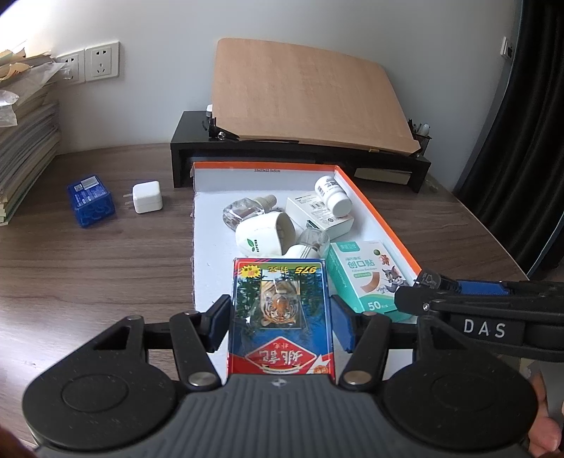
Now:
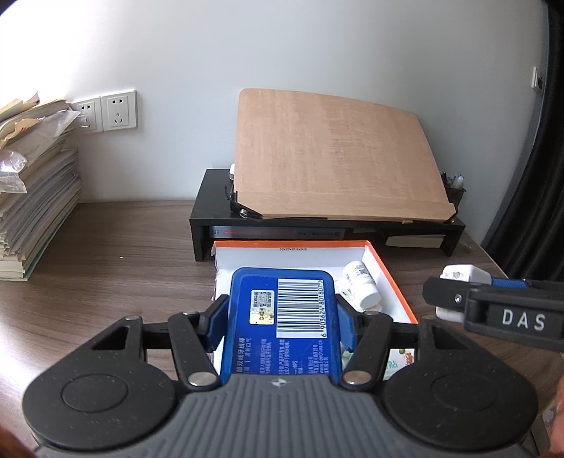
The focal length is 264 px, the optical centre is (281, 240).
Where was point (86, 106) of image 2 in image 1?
[70, 59]
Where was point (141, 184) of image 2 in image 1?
[119, 130]
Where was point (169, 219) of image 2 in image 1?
[146, 158]
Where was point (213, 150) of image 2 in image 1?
[190, 95]
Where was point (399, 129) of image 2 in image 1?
[366, 76]
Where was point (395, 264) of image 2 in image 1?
[364, 192]
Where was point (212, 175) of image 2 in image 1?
[189, 115]
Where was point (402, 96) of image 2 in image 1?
[370, 49]
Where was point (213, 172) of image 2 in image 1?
[190, 113]
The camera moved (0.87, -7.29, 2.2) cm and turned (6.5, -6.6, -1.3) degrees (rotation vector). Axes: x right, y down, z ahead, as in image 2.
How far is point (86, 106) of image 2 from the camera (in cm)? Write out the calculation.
Match in image 1: (70, 59)
Lens distortion: too large to triangulate
Estimated depth ≈ 38.6 cm
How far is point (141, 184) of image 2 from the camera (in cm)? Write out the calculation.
Match in image 1: (119, 130)
Lens distortion: too large to triangulate
Estimated depth ≈ 51.6 cm
